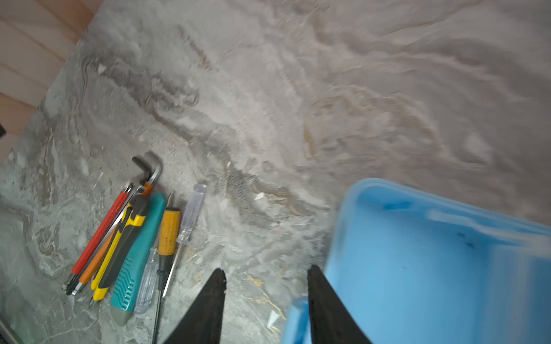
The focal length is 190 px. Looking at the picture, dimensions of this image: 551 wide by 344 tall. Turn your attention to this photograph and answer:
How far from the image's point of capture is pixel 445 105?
0.23 m

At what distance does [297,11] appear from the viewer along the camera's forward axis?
303 millimetres

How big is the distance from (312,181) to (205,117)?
183 mm

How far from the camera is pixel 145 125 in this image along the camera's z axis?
0.32 meters

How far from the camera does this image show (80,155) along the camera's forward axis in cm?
33.4

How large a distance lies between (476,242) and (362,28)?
0.28 m

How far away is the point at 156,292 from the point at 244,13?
42.0 cm

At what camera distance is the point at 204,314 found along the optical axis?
0.07 m

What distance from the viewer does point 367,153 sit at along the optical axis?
237 millimetres

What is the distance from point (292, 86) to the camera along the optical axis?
278 mm

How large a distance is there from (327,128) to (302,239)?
0.448 ft

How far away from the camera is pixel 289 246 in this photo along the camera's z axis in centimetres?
23.3

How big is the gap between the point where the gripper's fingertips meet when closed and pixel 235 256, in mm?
163

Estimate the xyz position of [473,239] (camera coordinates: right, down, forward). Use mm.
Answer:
(217, 68, 197)

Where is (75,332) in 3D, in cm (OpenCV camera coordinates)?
(-25.9, 21.5, 26.7)

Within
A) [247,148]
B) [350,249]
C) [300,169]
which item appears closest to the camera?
[350,249]

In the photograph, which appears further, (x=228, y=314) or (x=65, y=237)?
(x=65, y=237)

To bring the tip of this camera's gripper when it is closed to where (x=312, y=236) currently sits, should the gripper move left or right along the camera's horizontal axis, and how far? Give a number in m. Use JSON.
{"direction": "right", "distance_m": 0.061}

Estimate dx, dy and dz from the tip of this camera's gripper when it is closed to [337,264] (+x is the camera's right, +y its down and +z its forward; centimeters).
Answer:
(8.5, 4.8, 11.8)

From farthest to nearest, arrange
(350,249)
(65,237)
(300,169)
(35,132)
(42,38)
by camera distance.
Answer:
(42,38), (35,132), (65,237), (300,169), (350,249)

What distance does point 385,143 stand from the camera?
23.6cm

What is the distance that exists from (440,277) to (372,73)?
9.23 inches

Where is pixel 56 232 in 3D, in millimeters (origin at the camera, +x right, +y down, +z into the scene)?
(-330, 96, 310)

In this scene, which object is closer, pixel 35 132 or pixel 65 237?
pixel 65 237

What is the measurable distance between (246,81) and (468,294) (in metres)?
0.35

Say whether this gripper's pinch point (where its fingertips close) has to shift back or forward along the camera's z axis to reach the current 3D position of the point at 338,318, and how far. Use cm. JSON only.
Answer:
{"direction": "back", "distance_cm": 3.1}

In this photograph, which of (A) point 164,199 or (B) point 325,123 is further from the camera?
(A) point 164,199
